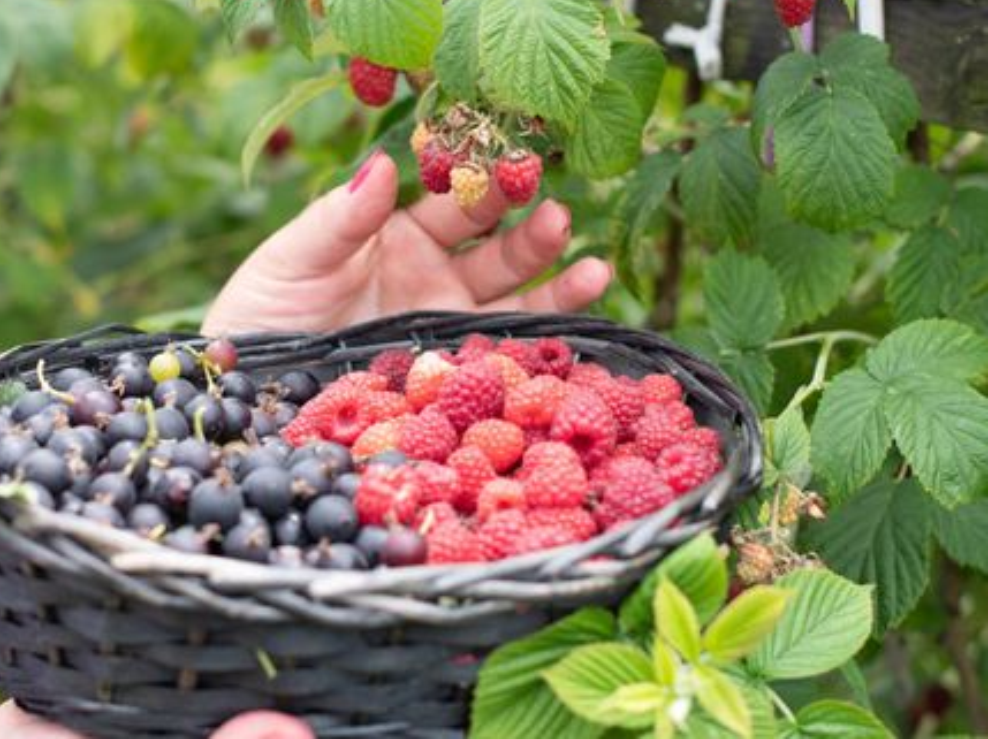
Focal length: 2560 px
range to the green raspberry leaf located at <542, 47> (m) = 0.900
the ripe raspberry located at <632, 496> depth from viewpoint (m) = 0.804
the ripe raspberry located at <632, 496> est. width (m) = 0.018
viewer distance to the woven basket rim (m) = 0.747
direct distance the green raspberry leaf located at <542, 47>–the ripe raspberry located at <632, 496> (m) = 0.181
